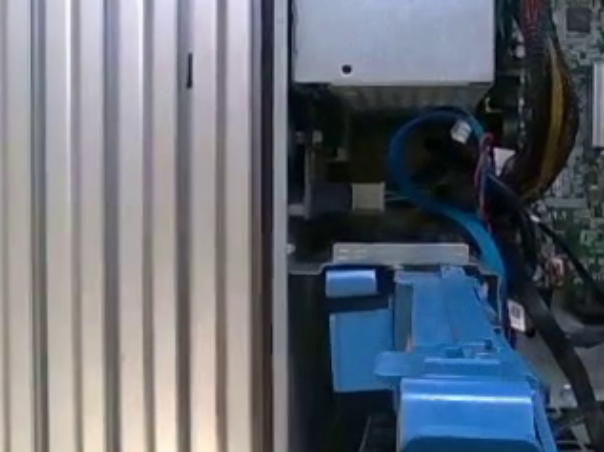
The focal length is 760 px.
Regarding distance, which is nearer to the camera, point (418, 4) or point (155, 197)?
point (418, 4)

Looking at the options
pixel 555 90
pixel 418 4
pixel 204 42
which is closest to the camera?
pixel 418 4

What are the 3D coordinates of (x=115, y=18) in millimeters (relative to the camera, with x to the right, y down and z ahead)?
(-99, -111, 414)

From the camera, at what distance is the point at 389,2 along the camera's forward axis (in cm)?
23.0

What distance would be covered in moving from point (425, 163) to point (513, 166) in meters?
0.04

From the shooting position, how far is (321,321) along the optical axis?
256 mm

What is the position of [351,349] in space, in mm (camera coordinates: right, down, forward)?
(17, 40, 245)

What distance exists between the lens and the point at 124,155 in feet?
1.37

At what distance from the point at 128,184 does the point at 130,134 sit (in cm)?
2.7

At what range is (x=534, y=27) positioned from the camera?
28.8 centimetres

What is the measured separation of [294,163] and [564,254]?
6.35 inches

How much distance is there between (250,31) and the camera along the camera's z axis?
40.6cm

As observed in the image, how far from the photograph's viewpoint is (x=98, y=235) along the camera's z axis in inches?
16.51

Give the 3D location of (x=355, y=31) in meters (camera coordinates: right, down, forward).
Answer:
(0.017, -0.060, 0.232)

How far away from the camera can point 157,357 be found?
42.0 cm

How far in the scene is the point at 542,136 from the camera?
0.29 metres

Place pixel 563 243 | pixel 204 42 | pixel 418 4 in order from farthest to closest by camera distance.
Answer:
pixel 204 42 > pixel 563 243 > pixel 418 4

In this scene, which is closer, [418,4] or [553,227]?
[418,4]

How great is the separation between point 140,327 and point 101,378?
3.5cm

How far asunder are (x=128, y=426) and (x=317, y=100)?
0.24 m

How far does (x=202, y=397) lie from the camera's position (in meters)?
0.42

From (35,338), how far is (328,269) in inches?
9.56

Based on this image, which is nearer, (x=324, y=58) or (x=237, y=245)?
(x=324, y=58)
